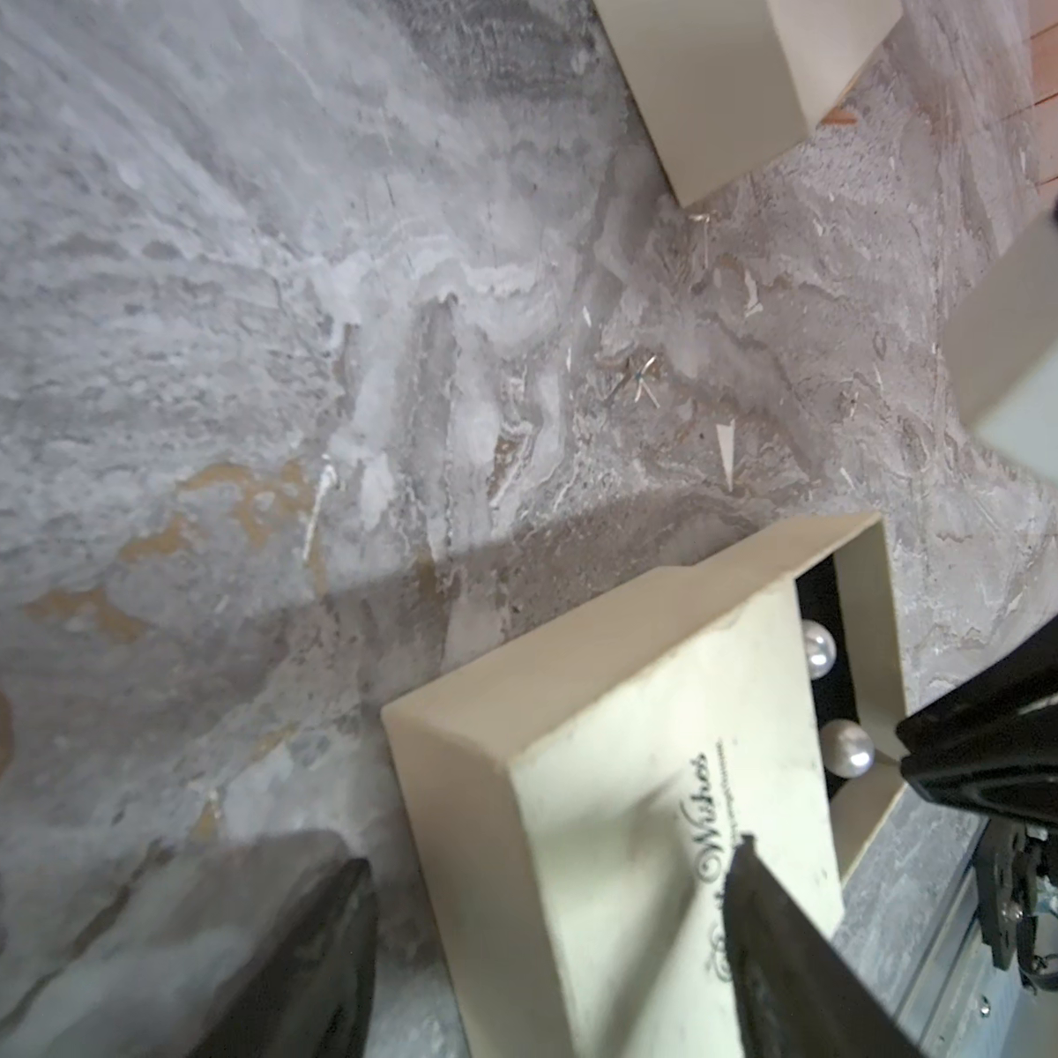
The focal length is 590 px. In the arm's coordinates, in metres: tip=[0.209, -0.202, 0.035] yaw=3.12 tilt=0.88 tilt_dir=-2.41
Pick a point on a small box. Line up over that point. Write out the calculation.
Small box: pixel (621, 743)
Going straight down, the gripper lands at: (550, 876)
Error right in the picture ≈ 0.001 m
Error up in the picture ≈ 0.022 m
Picture right, in the arm's axes = (cos(yaw), sin(yaw)) = (cos(3.12), sin(3.12)) = (-1.000, 0.022)
Picture up, in the arm's axes = (-sin(yaw), cos(yaw)) = (-0.022, -1.000)
Move = error right × picture right + error up × picture up = 0.001 × (-1.000, 0.022) + 0.022 × (-0.022, -1.000) = (-0.001, -0.022) m
New position = tip + move = (0.209, -0.202) + (-0.001, -0.022) = (0.208, -0.224) m
Length of the move = √((-0.001)² + (-0.022)²) = 0.022 m
Lined up already (within 0.02 m)? 0.022 ≥ 0.02, so no
